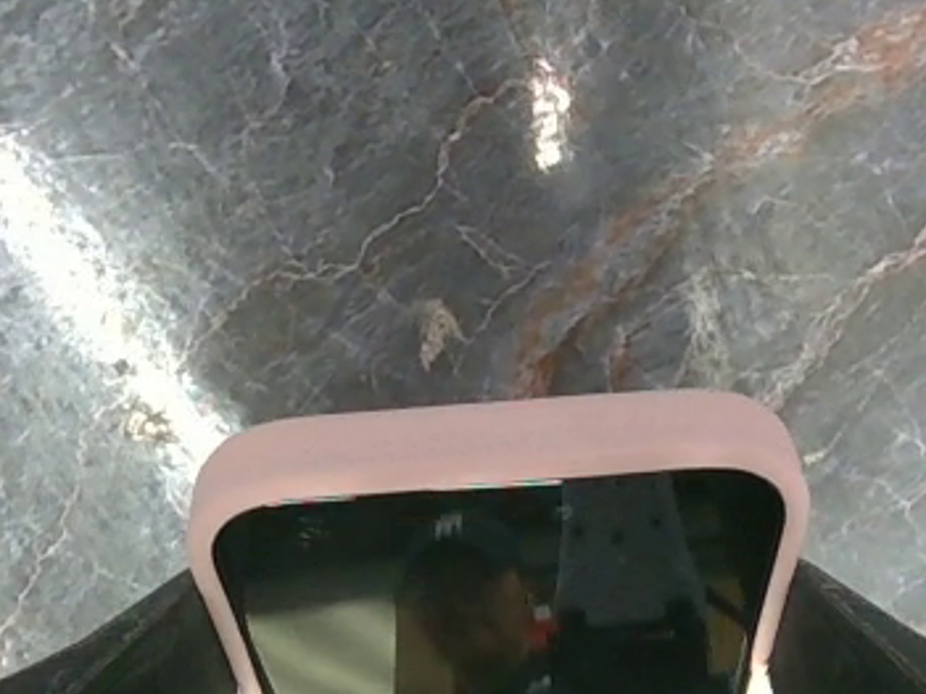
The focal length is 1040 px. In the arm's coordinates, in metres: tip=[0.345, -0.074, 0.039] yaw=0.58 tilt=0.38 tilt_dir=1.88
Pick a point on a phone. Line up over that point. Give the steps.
Phone: pixel (499, 613)
Going straight down, the gripper lands at: (506, 582)
Gap right in the image: about -0.002 m
Gap up in the image: about 0.006 m, ignoring height (the point only appears below the landing spot because of the viewpoint)
Image right, in the arm's axes = (cos(yaw), sin(yaw)) = (cos(0.58), sin(0.58)) = (0.836, 0.548)
Image up, in the arm's axes = (-sin(yaw), cos(yaw)) = (-0.548, 0.836)
Move = gap right * image right + gap up * image up = -0.002 * (0.836, 0.548) + 0.006 * (-0.548, 0.836) = (-0.005, 0.004) m
Goal = tip + move = (0.345, -0.074) + (-0.005, 0.004) = (0.340, -0.070) m
Length of the move = sqrt((-0.005)^2 + 0.004^2) = 0.006 m
Lined up to begin with (within 0.02 m)? 0.006 < 0.02, so yes
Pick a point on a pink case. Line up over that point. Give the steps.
Pink case: pixel (568, 436)
Going straight down, the gripper lands at: (506, 582)
Gap right in the image: about 0.005 m
Gap up in the image: about 0.034 m
Image right, in the arm's axes = (cos(yaw), sin(yaw)) = (cos(0.58), sin(0.58)) = (0.836, 0.548)
Image up, in the arm's axes = (-sin(yaw), cos(yaw)) = (-0.548, 0.836)
Move = gap right * image right + gap up * image up = 0.005 * (0.836, 0.548) + 0.034 * (-0.548, 0.836) = (-0.014, 0.031) m
Goal = tip + move = (0.345, -0.074) + (-0.014, 0.031) = (0.331, -0.043) m
Length of the move = sqrt((-0.014)^2 + 0.031^2) = 0.034 m
Lined up to begin with (within 0.02 m)? 0.034 >= 0.02, so no
